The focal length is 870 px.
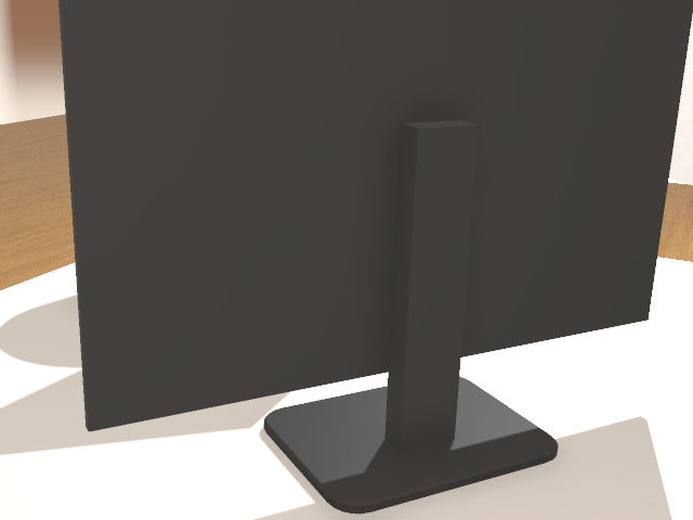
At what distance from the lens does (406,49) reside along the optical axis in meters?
0.654

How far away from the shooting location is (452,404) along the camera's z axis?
0.740 meters

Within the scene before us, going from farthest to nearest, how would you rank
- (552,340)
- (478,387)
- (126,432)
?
(552,340), (478,387), (126,432)

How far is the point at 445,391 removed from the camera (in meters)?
0.733

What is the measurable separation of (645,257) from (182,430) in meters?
0.465

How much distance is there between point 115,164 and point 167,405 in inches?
7.26

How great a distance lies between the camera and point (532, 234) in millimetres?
764

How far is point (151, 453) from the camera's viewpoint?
2.403 ft

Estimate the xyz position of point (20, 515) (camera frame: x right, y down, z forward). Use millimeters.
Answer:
(-240, 188, 643)

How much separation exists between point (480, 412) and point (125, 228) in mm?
380

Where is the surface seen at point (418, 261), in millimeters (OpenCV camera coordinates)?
(56, 1, 681)

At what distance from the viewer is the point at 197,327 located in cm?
63.7

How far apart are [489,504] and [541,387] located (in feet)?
0.749

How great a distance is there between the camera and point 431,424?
0.735 meters

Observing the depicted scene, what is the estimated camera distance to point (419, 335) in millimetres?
702

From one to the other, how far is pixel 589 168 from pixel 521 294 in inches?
4.98

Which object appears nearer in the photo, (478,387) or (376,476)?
(376,476)

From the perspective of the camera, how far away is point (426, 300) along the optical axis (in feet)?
2.282

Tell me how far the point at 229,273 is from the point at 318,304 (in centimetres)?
8.2

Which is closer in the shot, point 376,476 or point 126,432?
point 376,476

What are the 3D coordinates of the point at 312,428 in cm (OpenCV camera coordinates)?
(-3.0, 14.7, 76.2)

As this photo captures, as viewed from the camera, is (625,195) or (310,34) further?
(625,195)

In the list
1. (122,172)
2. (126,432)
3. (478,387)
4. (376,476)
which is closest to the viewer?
(122,172)
